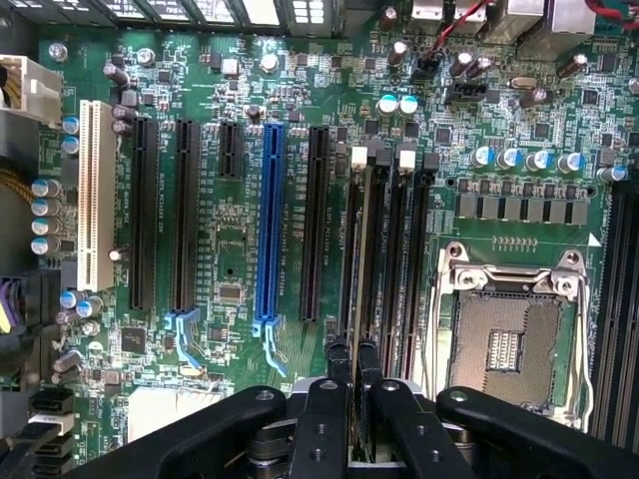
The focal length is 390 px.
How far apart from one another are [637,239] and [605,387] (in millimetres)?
73

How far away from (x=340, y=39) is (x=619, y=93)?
132 millimetres

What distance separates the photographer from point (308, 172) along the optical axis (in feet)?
0.587

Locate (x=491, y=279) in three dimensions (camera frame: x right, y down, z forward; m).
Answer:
(0.082, 0.017, 0.185)

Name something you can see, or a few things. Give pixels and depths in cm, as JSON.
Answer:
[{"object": "white latch", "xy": [359, 156], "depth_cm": 16.7}, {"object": "board", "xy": [231, 249], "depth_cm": 19.0}, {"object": "ram", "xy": [356, 258], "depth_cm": 18.6}, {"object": "socket", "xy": [510, 344], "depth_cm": 18.8}]

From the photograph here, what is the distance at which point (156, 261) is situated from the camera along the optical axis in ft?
0.626

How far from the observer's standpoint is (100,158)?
0.173m

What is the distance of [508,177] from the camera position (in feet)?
0.602

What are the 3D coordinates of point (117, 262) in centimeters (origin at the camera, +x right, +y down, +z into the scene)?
(-9.8, 0.9, 19.1)

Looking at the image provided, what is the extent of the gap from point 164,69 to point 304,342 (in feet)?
0.481

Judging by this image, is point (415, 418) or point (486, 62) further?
point (486, 62)

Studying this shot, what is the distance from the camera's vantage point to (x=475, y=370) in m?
0.189

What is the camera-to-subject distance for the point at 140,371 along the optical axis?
0.196 metres

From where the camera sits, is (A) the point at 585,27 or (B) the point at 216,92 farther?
(B) the point at 216,92

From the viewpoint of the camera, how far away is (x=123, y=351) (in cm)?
19.5

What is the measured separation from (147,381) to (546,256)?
20.5 cm

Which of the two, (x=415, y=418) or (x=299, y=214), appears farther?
(x=299, y=214)

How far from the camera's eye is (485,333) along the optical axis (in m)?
0.188
